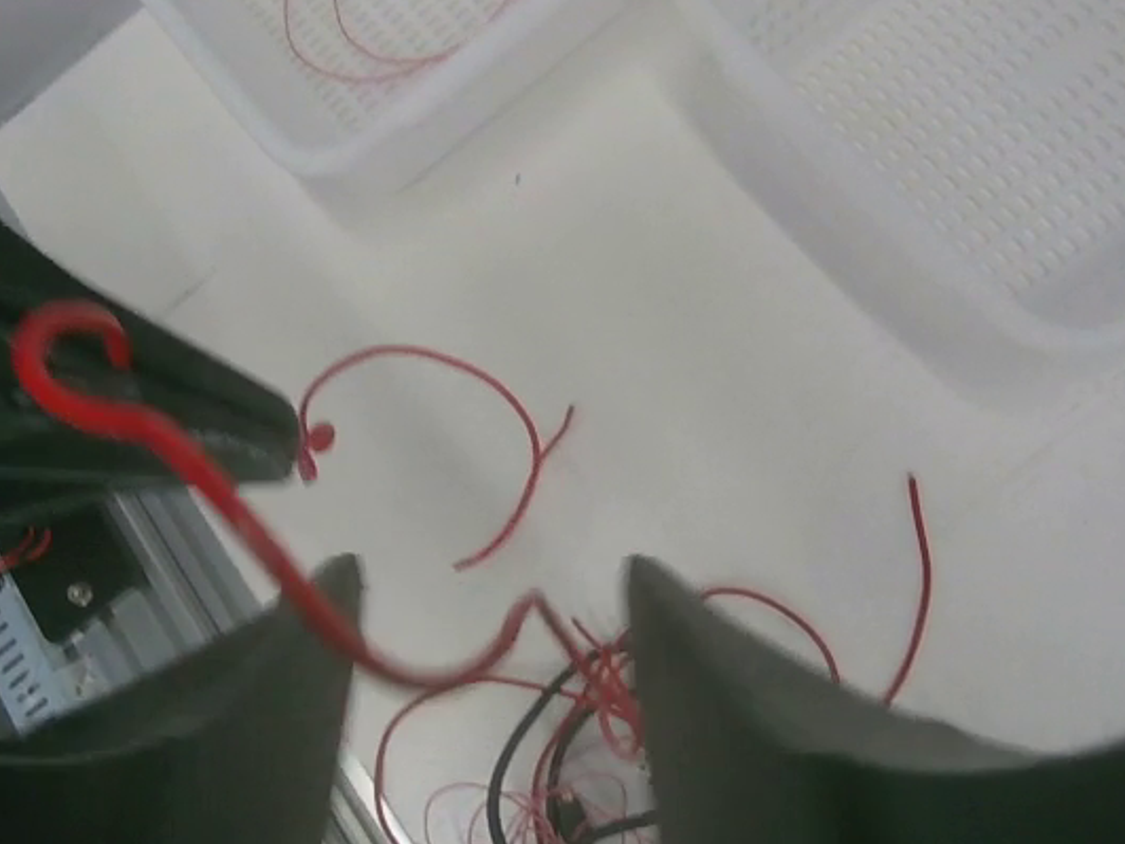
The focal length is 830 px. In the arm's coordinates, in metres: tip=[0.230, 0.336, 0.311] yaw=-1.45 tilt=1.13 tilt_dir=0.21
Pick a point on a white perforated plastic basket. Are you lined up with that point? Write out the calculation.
White perforated plastic basket: pixel (954, 132)
Going straight down, the gripper lands at: (600, 654)
Error right in the image ≈ 0.201 m
Error up in the image ≈ 0.275 m
Image right, in the arm's axes = (cos(yaw), sin(yaw)) = (cos(-1.45), sin(-1.45)) = (0.121, -0.993)
Image up, in the arm's axes = (-sin(yaw), cos(yaw)) = (0.993, 0.121)
Move = error right × image right + error up × image up = 0.201 × (0.121, -0.993) + 0.275 × (0.993, 0.121) = (0.297, -0.166) m
Goal = tip + move = (0.230, 0.336) + (0.297, -0.166) = (0.527, 0.170) m
Length of the move = √(0.297² + (-0.166)²) = 0.340 m
Lined up (within 0.02 m)? 0.340 ≥ 0.02, so no
